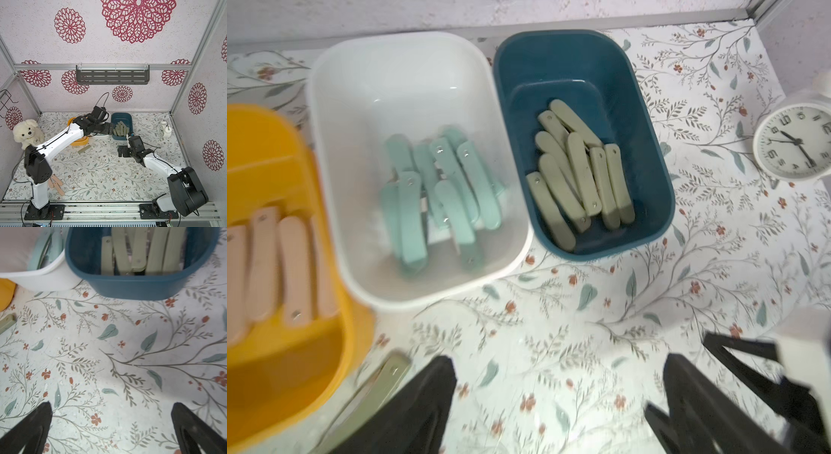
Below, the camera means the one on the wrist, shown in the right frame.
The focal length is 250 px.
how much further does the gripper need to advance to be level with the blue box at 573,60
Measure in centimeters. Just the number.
30.4

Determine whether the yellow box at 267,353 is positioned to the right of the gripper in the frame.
Nope

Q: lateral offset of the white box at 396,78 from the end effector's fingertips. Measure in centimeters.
left by 17.9

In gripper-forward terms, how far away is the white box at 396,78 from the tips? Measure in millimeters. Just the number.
245

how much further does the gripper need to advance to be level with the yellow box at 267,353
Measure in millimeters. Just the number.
97

